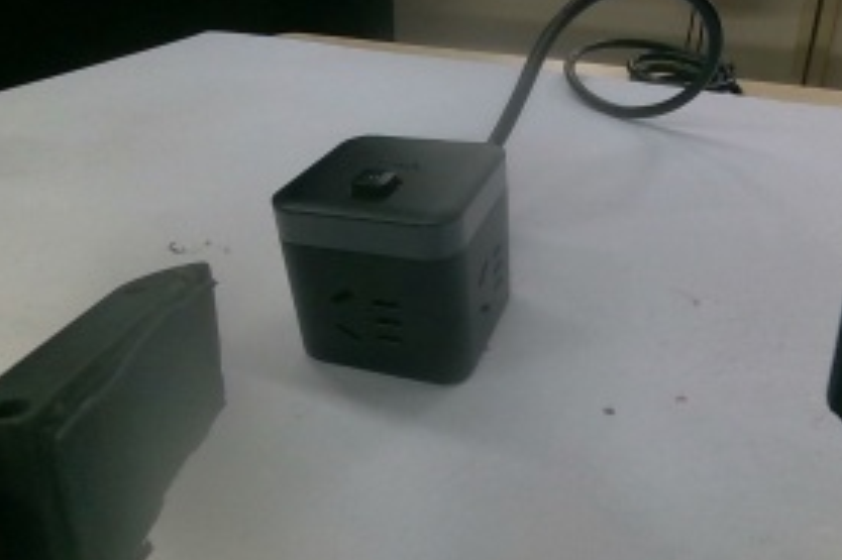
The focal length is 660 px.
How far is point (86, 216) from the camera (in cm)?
32.0
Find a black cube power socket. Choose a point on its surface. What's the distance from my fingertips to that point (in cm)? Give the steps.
Where the fingertips would meet: pixel (514, 283), depth ≈ 11.2 cm
Black cube power socket: pixel (395, 210), depth ≈ 18.1 cm
Ahead = object depth − fingertip depth = 18.1 − 11.2 = 6.9 cm
Right of the fingertips ≈ -2.7 cm
Down from the fingertips ≈ -1.6 cm
Distance = √(ahead² + right² + down²) = √(6.9² + (-2.7)² + (-1.6)²) = 7.6 cm
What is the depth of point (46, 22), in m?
0.777
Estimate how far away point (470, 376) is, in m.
0.207
